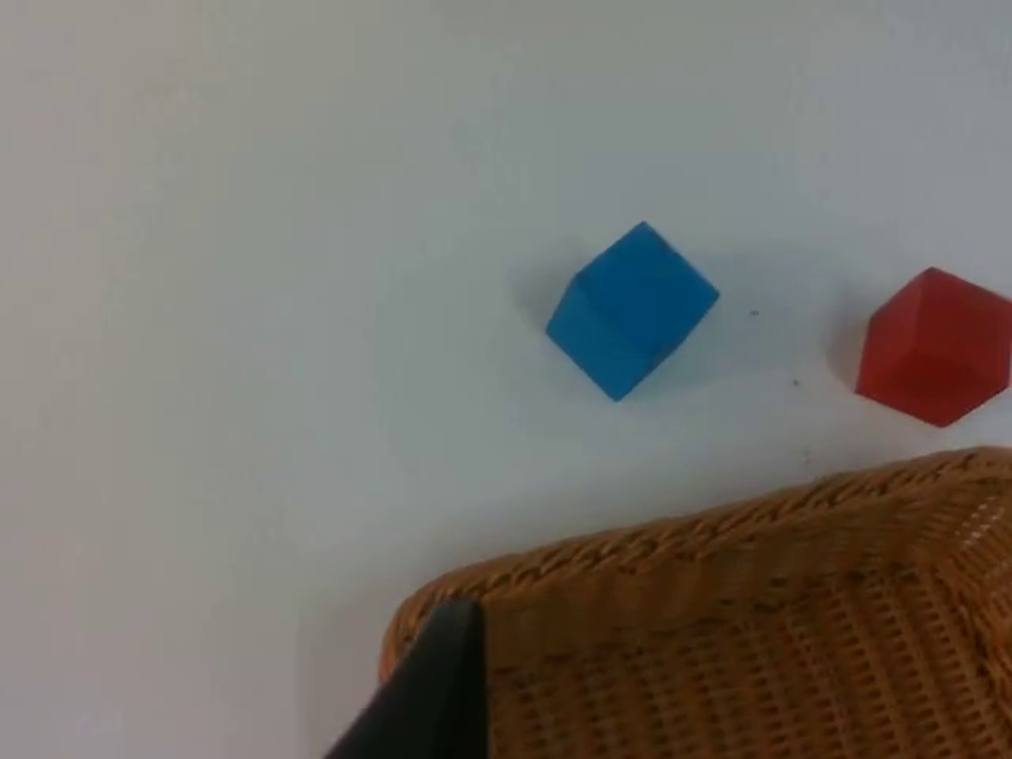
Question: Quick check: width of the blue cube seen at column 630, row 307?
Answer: 2.7 inches

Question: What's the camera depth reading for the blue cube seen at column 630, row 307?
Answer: 16.4 inches

